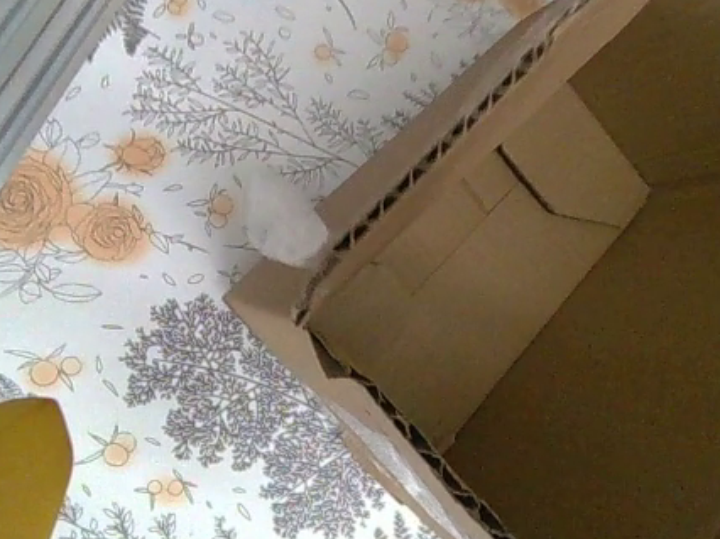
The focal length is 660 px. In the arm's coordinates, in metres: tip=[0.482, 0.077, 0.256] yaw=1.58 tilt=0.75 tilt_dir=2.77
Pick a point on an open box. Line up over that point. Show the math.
Open box: pixel (648, 201)
Going straight down, the gripper lands at: (231, 366)
Gap right in the image ≈ 0.234 m
Gap up in the image ≈ 0.089 m
Image right, in the arm's axes = (cos(yaw), sin(yaw)) = (cos(1.58), sin(1.58)) = (-0.009, 1.000)
Image up, in the arm's axes = (-sin(yaw), cos(yaw)) = (-1.000, -0.009)
Move = gap right * image right + gap up * image up = 0.234 * (-0.009, 1.000) + 0.089 * (-1.000, -0.009) = (-0.091, 0.233) m
New position = tip + move = (0.482, 0.077) + (-0.091, 0.233) = (0.391, 0.310) m
Distance to move = sqrt((-0.091)^2 + 0.233^2) = 0.250 m
Already lined up (within 0.02 m)? 0.250 >= 0.02, so no
